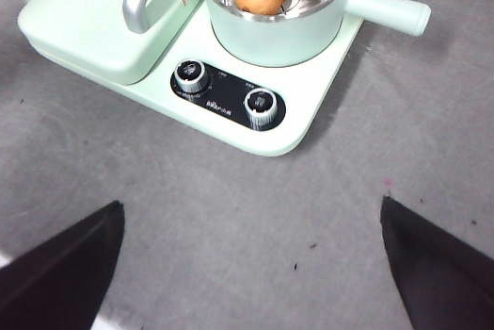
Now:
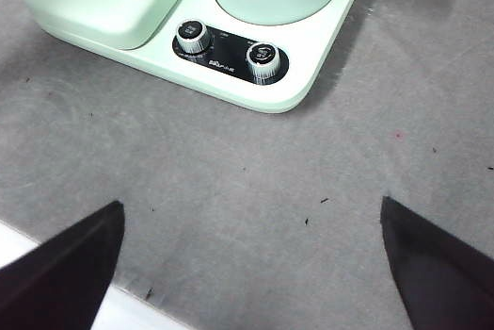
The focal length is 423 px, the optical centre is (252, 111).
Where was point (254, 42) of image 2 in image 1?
[252, 86]
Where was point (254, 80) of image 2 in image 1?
[251, 126]
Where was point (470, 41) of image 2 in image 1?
[463, 89]
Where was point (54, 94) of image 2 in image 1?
[48, 119]
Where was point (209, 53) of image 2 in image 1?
[207, 93]
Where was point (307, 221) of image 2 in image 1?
[295, 266]
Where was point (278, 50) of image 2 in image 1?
[276, 97]
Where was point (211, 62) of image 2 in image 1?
[208, 103]
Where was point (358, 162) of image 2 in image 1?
[347, 209]
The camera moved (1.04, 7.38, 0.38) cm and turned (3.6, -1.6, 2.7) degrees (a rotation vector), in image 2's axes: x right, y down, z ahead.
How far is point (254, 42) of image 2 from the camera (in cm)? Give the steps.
In image 1: (252, 86)
Lens distortion: small
Without the rotation = (252, 86) rotated by (-3.6, 1.6, -2.7) degrees = (263, 112)
Parallax in y = 112 - 42 = 70 px
Pixels from centre = 112 - 111 = 1 px
Depth = (focal length · move down - pixels from centre · move ahead) / parallax = (423 · 7.38 - 1 · 0.38) / 70 = (3121.74 - 0.38) / 70 = 3121.36 / 70 = 44.6 cm
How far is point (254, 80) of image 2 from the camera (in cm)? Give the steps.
In image 1: (251, 126)
Lens distortion: small
Without the rotation = (251, 126) rotated by (-3.6, 1.6, -2.7) degrees = (264, 152)
Parallax in y = 152 - 80 = 72 px
Pixels from centre = 152 - 111 = 41 px
Depth = (focal length · move down - pixels from centre · move ahead) / parallax = (423 · 7.38 - 41 · 0.38) / 72 = (3121.74 - 15.58) / 72 = 3106.16 / 72 = 43.1 cm
